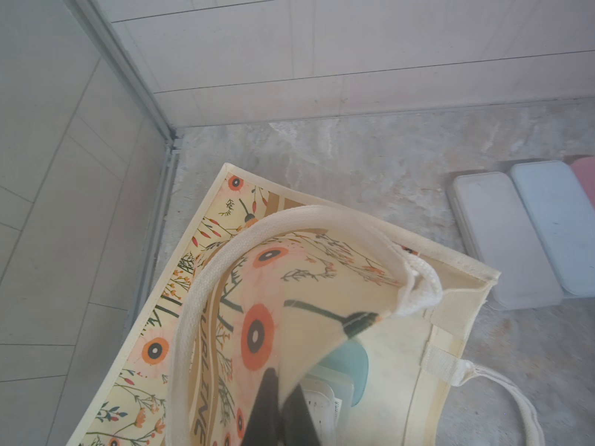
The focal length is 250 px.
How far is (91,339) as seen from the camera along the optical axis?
14.11 inches

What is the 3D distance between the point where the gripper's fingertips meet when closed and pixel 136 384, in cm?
17.9

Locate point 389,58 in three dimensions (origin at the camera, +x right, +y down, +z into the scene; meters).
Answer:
(0.158, -0.266, 0.458)

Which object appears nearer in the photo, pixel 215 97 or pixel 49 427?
pixel 49 427

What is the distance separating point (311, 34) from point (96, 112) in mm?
365

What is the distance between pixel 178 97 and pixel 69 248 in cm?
32.7

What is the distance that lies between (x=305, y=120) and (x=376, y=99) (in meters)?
0.147

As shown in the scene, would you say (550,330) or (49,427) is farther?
(550,330)

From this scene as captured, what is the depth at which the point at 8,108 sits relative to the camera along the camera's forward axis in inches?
10.73

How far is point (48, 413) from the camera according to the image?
29.2 centimetres

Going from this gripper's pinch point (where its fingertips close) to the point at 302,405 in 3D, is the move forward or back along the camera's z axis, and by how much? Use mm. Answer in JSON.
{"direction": "back", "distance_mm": 20}

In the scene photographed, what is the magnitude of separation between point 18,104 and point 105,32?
17.9cm

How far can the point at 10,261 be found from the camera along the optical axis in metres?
0.264

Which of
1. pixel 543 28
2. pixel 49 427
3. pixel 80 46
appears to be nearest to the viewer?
pixel 49 427

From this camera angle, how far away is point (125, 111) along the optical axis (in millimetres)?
447

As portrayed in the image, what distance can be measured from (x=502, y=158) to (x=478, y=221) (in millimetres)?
152

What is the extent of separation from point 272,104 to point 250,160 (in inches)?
4.69

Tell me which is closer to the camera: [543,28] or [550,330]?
[550,330]

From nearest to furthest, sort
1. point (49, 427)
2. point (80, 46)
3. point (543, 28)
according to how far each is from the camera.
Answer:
point (49, 427)
point (80, 46)
point (543, 28)

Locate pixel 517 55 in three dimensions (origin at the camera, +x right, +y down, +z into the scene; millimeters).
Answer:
(373, -266, 465)

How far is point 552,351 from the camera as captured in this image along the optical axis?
1.165ft

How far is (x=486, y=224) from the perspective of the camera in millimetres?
406

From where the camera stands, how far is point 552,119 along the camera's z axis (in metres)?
0.505

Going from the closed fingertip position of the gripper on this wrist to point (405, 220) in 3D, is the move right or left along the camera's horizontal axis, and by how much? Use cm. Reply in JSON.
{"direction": "right", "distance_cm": 18.9}

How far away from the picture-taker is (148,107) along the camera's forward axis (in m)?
0.487

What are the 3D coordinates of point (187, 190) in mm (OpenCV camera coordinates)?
(-220, -60, 484)

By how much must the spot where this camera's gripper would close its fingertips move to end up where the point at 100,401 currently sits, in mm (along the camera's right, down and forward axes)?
(-150, 78, 88)
